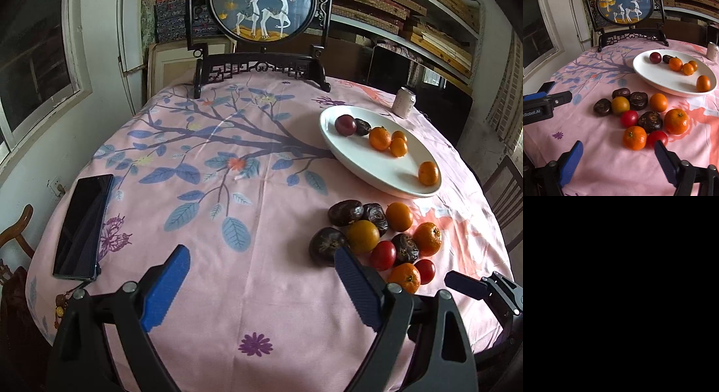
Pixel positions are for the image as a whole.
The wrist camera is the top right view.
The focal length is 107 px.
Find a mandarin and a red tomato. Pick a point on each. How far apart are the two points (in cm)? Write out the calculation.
Mandarin: at (634, 138), depth ≈ 15.0 cm
Red tomato: at (657, 137), depth ≈ 14.7 cm
Gap in the image plane ≈ 3.4 cm
Depth gap = 15.0 − 14.7 = 0.3 cm
Straight-line distance = √(gap in the image plane² + depth gap²) = √(3.4² + 0.3²) = 3.4 cm
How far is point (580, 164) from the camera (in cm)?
15.5
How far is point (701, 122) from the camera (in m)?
0.168
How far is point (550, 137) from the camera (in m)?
0.199
